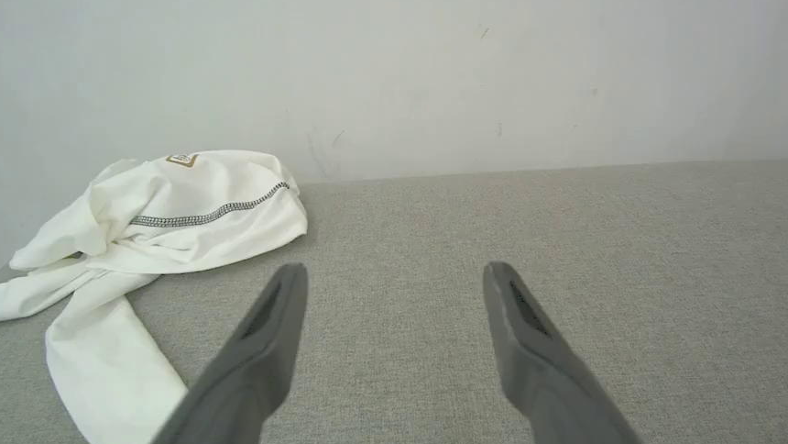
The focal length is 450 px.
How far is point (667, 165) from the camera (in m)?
0.49
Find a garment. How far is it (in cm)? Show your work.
Position in the image: (176, 214)
Edge pixels: (49, 369), (246, 151)
Apparent size = sqrt((246 - 49)^2 + (369 - 151)^2) = 294 px
Physical size ≈ 22.4 cm
Depth = focal length * physical size / apparent size = 450 * 22.4 / 294 = 34.3 cm
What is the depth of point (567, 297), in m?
0.30
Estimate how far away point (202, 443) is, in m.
0.06
